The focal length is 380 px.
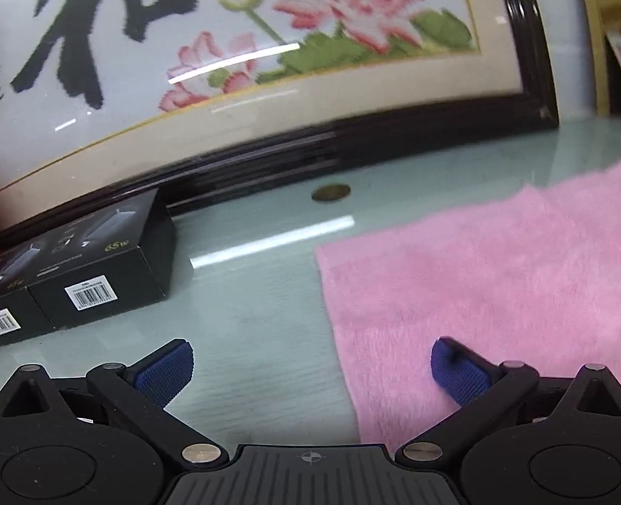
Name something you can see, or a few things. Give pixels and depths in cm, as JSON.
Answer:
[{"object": "pink towel", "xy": [530, 275], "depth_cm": 17.2}]

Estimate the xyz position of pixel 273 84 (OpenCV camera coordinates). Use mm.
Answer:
(-34, -153, 318)

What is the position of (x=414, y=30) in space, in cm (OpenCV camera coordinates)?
(10.0, -21.2, 30.5)

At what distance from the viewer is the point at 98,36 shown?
0.28 metres

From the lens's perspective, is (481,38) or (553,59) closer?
(481,38)

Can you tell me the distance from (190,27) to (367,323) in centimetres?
30.2

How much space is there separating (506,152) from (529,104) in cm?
7.0

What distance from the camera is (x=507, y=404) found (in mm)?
73

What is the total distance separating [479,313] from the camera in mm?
164

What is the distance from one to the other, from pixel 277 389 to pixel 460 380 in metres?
0.09

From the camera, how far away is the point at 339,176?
345mm

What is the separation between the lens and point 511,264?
0.602 ft

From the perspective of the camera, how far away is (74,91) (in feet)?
0.98

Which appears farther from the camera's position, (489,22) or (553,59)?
(553,59)

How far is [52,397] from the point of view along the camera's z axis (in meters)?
0.07

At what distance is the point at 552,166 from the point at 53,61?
503mm

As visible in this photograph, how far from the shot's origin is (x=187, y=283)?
257 mm

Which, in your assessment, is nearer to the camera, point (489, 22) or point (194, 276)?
point (194, 276)
